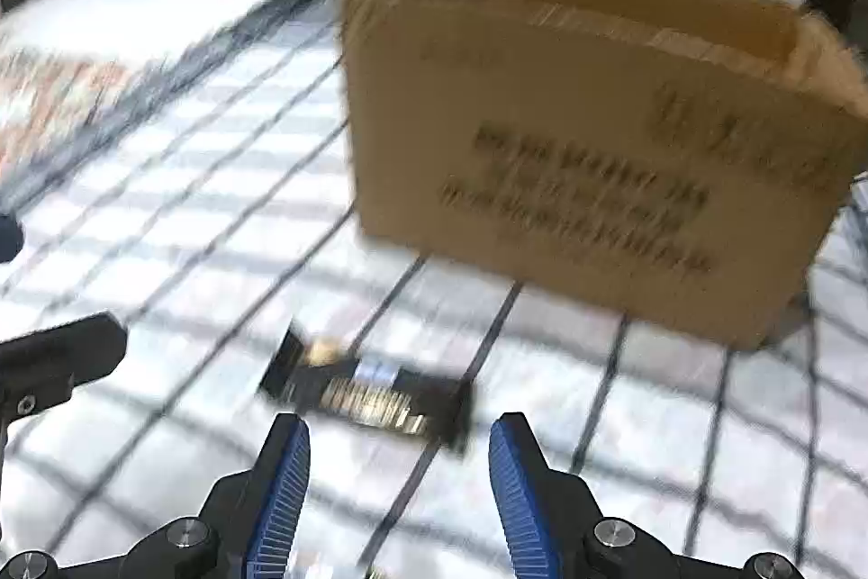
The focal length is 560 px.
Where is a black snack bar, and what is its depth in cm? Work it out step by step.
Pixel: (357, 388)
Edge pixels: (270, 363), (469, 419)
Span in the image = sqrt((469 - 270)^2 + (419 - 363)^2) = 207 px
True span ≈ 9.3 cm
Distance = focal length * true span / span in the image = 560 * 9.3 / 207 = 25.2 cm
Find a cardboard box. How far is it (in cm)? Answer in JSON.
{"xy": [648, 140], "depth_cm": 19.8}
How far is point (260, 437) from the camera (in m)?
0.235
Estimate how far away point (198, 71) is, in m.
0.507
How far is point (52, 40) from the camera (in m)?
0.671
